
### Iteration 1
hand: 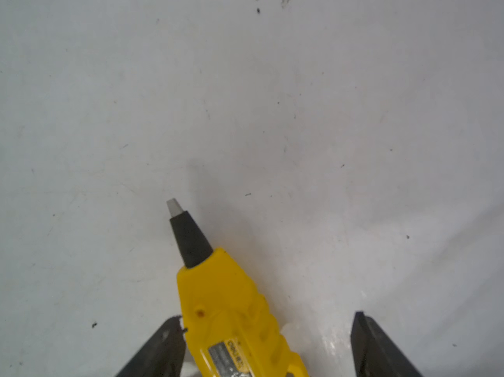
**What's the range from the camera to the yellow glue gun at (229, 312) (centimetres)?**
10.3


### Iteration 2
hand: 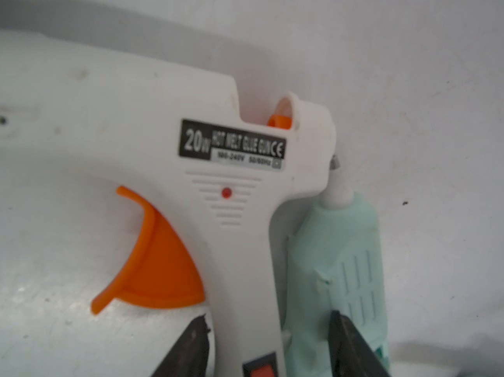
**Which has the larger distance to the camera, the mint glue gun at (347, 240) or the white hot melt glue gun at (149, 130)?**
mint glue gun

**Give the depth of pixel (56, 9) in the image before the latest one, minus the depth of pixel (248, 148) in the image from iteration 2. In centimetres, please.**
4.9

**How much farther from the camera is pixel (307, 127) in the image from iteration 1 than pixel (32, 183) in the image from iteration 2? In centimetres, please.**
3.8

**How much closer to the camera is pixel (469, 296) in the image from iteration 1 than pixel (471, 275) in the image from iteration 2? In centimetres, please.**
2.4

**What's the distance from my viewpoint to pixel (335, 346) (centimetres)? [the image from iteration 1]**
13.0

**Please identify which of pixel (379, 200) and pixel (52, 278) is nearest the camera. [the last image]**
pixel (52, 278)

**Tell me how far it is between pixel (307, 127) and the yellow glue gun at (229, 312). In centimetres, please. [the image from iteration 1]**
8.1

